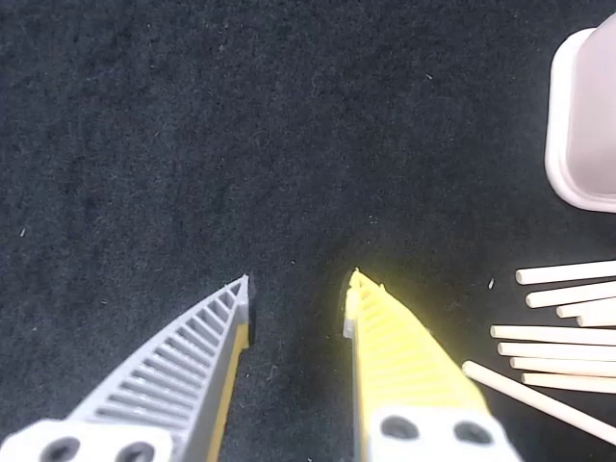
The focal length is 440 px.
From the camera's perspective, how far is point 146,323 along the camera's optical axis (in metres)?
0.165

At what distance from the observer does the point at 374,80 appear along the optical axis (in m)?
0.176

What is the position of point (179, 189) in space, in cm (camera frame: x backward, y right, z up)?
(-17.1, -4.6, 1.4)

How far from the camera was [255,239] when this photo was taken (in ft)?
0.552

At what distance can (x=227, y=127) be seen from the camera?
174 millimetres

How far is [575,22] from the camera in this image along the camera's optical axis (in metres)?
0.178

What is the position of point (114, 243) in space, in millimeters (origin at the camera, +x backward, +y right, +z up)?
(-168, -70, -7)

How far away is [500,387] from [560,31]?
0.470 ft

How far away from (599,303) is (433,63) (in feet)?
0.367

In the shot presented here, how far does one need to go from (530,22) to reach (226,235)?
150mm

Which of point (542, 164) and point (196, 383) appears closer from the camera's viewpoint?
point (196, 383)

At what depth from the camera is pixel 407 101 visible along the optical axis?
17.5 cm

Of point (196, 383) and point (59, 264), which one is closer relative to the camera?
point (196, 383)

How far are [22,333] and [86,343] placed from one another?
0.080ft

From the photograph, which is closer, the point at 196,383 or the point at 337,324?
the point at 196,383

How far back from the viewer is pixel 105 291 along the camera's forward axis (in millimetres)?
166

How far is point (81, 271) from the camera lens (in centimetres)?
16.7

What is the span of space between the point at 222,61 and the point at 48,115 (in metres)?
0.072

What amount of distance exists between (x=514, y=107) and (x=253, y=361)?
0.142 metres

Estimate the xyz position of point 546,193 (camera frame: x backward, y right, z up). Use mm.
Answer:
(-170, 96, 12)

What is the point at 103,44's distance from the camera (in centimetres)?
17.8
